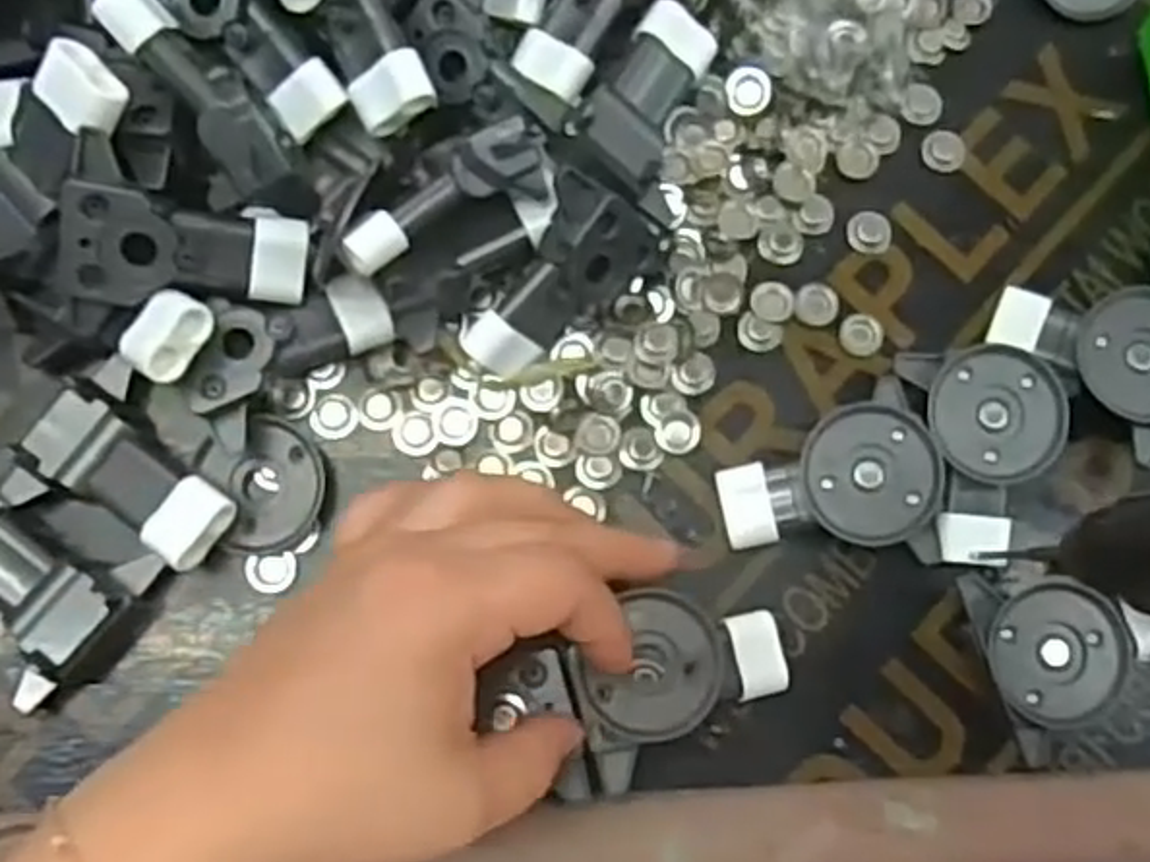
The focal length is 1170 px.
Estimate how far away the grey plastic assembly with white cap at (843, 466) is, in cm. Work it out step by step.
Opposite edges: (721, 515), (942, 459)
Actual size ≈ 7.1 cm
Size in pixels = sqrt((942 - 721)^2 + (515 - 459)^2) = 228 px
Distance = focal length * actual size / size in pixels = 1170 * 7.1 / 228 = 36.4 cm
